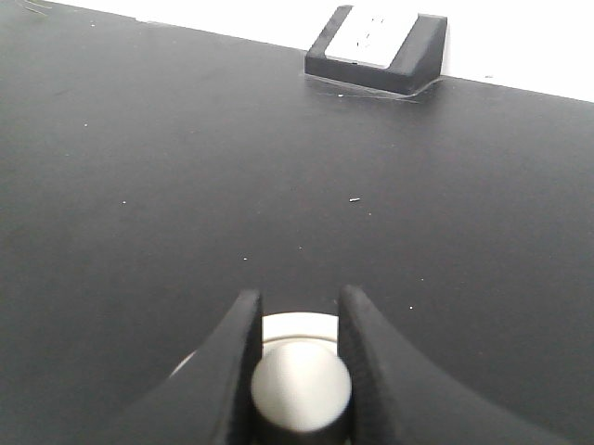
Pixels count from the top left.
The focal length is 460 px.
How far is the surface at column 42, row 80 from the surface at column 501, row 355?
619 millimetres
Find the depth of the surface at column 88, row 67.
644 millimetres
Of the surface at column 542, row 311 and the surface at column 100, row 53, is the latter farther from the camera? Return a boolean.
true
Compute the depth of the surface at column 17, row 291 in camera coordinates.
276 millimetres
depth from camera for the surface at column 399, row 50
531 millimetres
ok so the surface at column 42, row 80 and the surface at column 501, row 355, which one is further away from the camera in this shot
the surface at column 42, row 80
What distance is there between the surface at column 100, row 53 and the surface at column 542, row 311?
684 millimetres
